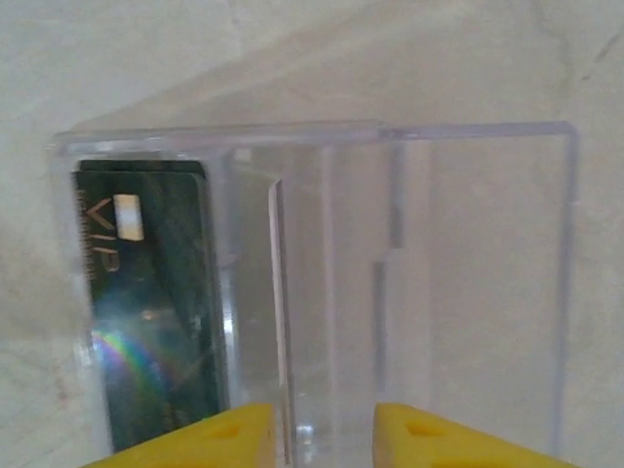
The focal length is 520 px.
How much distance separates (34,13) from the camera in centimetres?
13.7

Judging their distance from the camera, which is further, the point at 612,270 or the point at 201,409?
the point at 612,270

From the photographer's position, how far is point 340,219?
0.517 ft

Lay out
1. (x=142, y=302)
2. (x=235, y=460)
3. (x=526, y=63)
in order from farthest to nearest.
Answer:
1. (x=526, y=63)
2. (x=142, y=302)
3. (x=235, y=460)

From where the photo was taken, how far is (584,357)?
0.180 meters

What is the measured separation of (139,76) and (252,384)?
0.320ft

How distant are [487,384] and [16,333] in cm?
15.2

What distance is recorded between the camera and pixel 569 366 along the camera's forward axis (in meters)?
0.180

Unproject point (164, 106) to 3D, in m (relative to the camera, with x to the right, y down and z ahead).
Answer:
(-0.042, -0.036, 0.146)

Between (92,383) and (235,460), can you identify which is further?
(92,383)

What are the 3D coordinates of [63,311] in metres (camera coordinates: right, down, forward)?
(-0.074, 0.023, 0.153)

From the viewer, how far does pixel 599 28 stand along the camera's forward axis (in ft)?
0.516

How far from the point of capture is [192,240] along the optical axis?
12.0 centimetres

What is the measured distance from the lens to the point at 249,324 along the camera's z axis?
0.158 meters

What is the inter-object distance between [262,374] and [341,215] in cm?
5.6

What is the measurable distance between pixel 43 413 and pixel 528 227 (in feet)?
0.541

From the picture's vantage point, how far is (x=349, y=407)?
0.561 ft

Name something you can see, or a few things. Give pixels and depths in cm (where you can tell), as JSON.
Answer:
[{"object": "dark credit card", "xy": [152, 313], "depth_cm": 12.9}, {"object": "clear plastic box", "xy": [480, 287]}]
